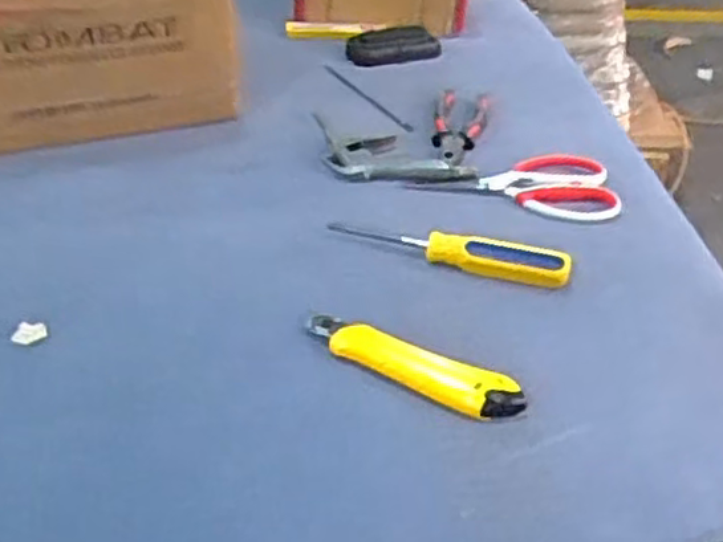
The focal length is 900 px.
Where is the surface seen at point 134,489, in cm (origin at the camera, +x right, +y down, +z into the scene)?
(-14.0, 13.5, 55.7)

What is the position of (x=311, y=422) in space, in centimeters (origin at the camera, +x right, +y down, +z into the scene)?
(-3.3, 10.1, 59.7)

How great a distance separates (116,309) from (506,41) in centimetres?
68.0

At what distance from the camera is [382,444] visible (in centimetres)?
57.9

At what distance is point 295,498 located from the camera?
548 millimetres

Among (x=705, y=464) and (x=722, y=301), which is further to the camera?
(x=722, y=301)

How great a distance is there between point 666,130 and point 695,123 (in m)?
0.34

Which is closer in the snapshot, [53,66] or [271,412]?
[271,412]

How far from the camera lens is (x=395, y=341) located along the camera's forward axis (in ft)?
2.07

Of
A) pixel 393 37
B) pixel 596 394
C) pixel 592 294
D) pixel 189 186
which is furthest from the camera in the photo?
pixel 393 37

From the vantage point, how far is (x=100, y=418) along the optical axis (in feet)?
1.96

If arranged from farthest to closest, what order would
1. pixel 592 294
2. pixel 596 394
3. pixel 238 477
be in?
pixel 592 294 → pixel 596 394 → pixel 238 477

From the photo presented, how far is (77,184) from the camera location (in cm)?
78.3

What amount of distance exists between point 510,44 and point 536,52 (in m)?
0.04

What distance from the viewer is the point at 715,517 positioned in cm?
53.4

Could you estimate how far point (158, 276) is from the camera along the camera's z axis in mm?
700

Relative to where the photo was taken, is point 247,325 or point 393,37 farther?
point 393,37

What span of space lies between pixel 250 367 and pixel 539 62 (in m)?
0.63

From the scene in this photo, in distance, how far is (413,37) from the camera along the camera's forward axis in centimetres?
106.1

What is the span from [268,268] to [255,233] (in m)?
0.04

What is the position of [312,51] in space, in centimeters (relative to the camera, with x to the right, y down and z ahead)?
(-5.7, -25.7, 104.8)

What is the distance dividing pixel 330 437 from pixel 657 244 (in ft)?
1.22

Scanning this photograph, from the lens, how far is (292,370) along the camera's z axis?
0.63m
